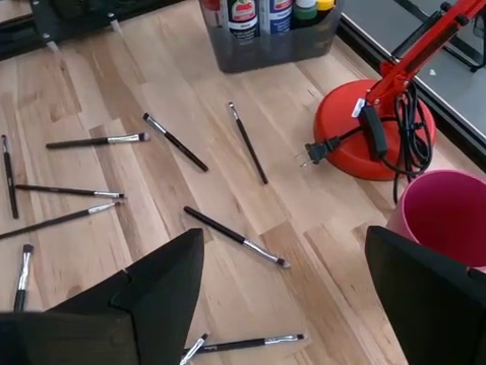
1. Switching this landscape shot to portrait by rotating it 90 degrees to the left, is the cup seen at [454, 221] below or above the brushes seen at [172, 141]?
Above
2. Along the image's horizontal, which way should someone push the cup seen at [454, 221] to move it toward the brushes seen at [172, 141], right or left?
Left
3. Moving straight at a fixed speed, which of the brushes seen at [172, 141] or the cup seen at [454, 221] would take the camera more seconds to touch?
The brushes
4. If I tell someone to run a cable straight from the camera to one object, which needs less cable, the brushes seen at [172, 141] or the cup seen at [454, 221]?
The cup
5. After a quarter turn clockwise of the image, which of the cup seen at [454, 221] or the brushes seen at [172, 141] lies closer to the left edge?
The cup
